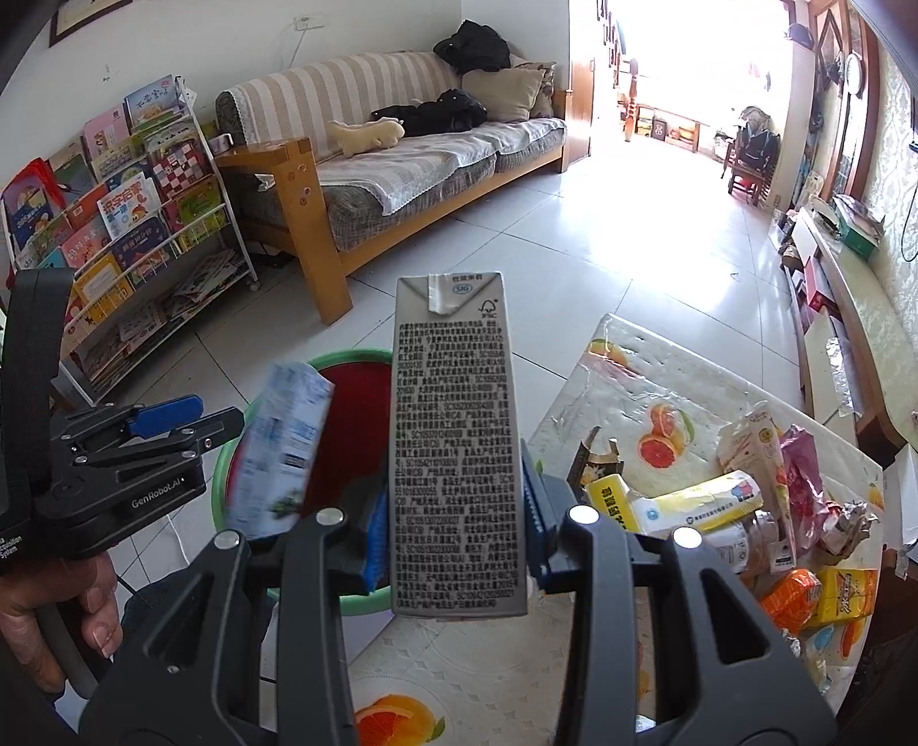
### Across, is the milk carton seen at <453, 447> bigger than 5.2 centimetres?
no

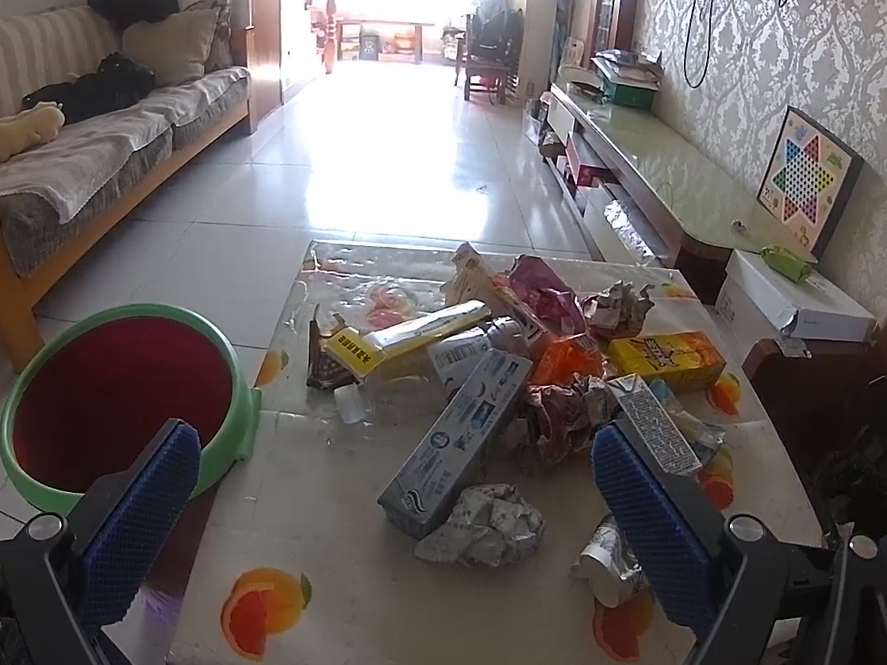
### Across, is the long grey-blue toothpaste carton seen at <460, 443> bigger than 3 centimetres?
yes

